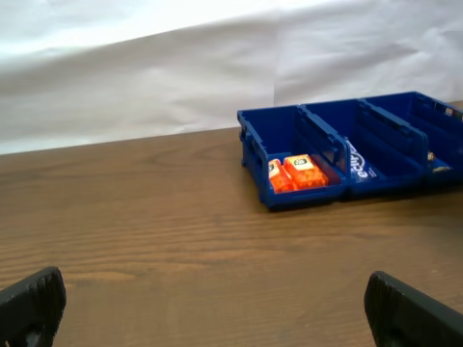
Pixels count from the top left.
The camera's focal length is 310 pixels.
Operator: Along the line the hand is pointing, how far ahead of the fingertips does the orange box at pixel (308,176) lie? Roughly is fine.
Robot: 29 cm
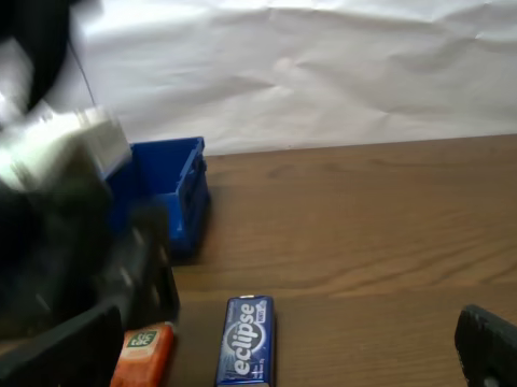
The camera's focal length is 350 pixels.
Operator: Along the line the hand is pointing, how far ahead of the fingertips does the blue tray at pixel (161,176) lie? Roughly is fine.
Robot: 37 cm
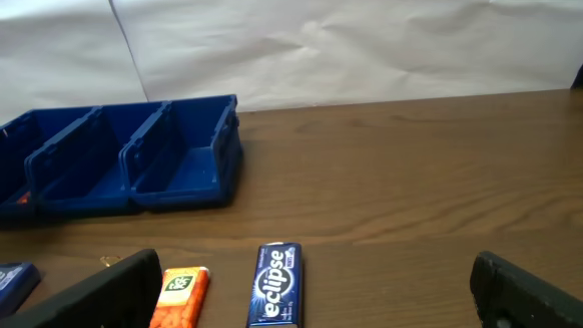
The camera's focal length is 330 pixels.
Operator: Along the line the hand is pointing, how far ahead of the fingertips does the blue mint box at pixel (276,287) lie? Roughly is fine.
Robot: 10 cm
